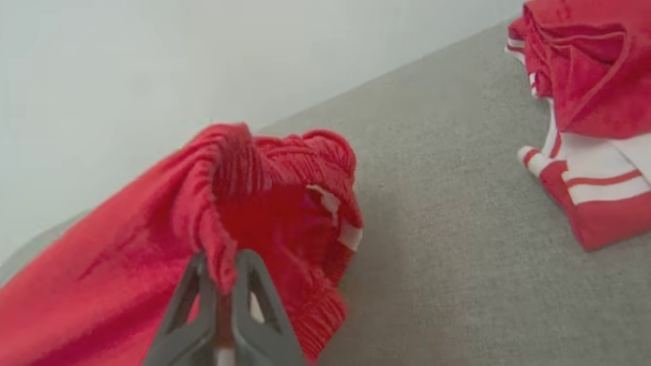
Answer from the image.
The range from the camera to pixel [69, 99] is 0.640m.
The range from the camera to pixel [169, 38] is 0.584m.
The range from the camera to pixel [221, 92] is 0.617m.
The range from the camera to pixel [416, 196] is 0.275m.
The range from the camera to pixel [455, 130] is 0.310m.
